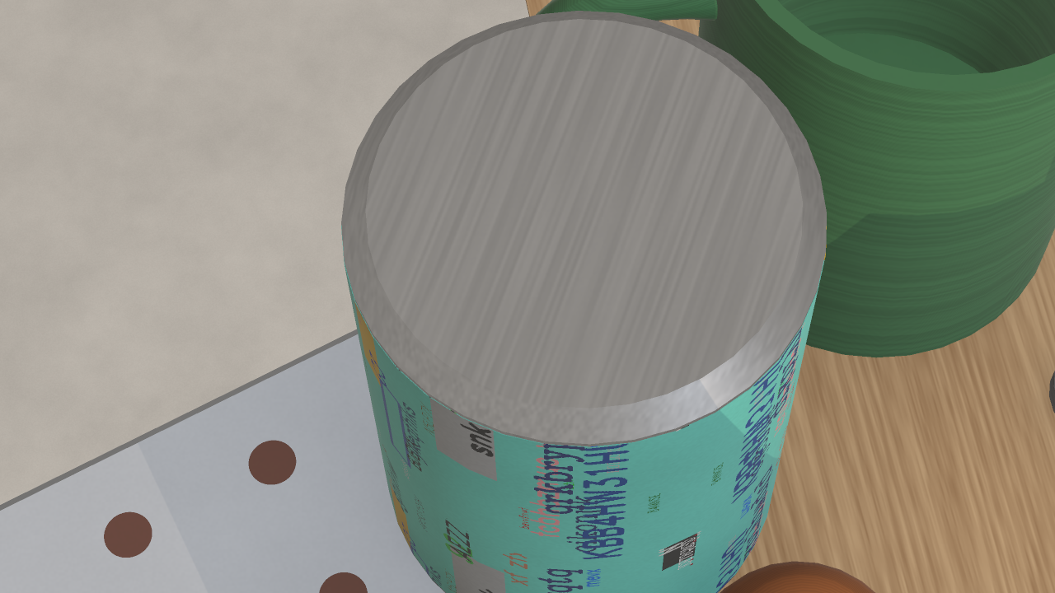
1. Checking: how far is the mug at (906, 150) from point (586, 352)? Report lengths in millimetres.
76 millimeters.
2. Camera-to-point (586, 352) range? Report lengths in millimetres.
347 millimeters.
3. Would you say the can at (583, 304) or point (965, 412) is farther from the camera?
Point (965, 412).
4. Which of point (357, 138) or point (640, 513) is the shorter distance from the camera?
Point (640, 513).
5. How far does point (813, 455) lie from the point of view of this shot? Report lengths in millimetres.
458 millimeters.
6. So how far away from us is the mug at (906, 150) in this picture? Report lengths in millimetres.
390 millimeters.
